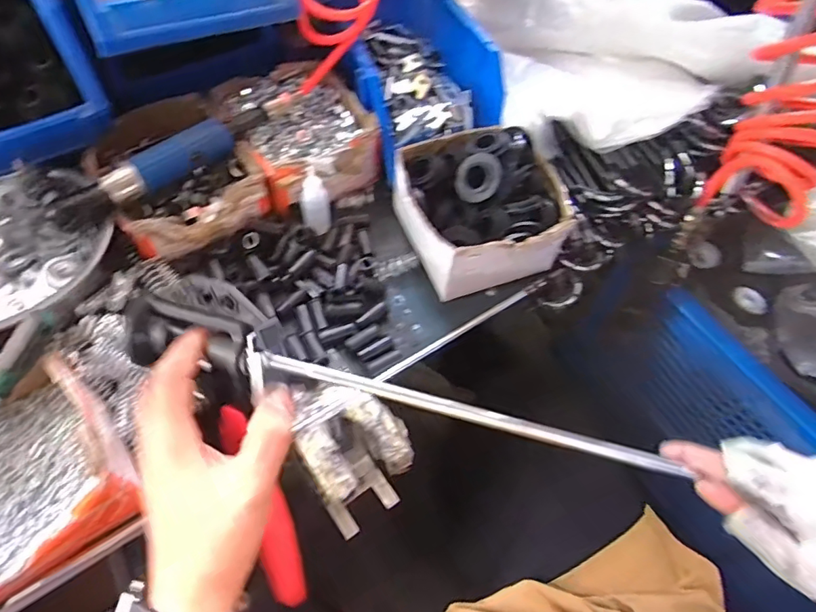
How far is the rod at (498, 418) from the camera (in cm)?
30.4
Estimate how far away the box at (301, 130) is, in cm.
56.1
